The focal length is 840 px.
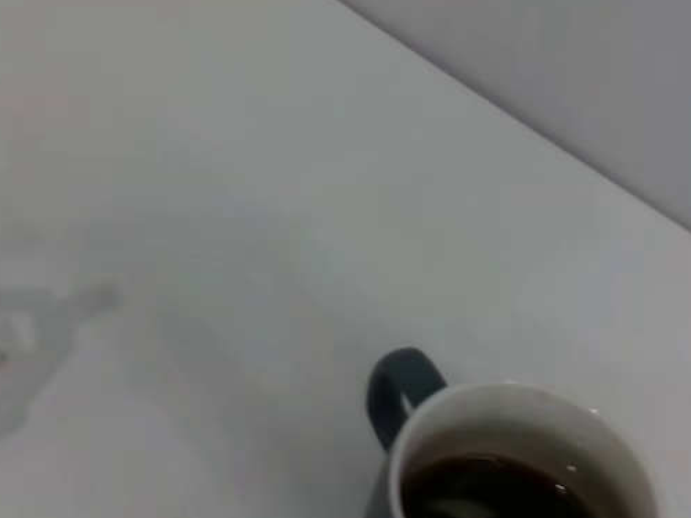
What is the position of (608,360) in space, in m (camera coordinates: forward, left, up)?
(0.380, -0.118, -0.046)

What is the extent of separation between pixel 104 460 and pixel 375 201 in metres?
0.190

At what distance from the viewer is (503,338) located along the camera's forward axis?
38.4cm

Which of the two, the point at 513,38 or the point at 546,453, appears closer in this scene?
the point at 546,453

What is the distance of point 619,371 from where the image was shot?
0.377 m

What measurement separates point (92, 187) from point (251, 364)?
0.141 m

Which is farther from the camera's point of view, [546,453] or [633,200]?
[633,200]

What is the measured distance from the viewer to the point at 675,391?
0.372 meters

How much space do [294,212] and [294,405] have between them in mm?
116

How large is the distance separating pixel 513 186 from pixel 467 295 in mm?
84

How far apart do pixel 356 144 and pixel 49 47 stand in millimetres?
205

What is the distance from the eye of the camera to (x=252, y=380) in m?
0.362

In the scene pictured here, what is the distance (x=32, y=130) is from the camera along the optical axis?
1.522ft

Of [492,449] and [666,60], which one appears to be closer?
[492,449]

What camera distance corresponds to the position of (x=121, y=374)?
1.182 feet

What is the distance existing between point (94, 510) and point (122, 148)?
0.688 ft

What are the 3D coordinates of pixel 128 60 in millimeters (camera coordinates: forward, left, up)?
(512, 132, 121)

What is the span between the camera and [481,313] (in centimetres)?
39.3

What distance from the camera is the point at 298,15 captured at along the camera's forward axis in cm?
55.6

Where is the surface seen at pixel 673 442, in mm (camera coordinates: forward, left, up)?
(355, -137, -77)

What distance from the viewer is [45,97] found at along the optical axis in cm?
48.4
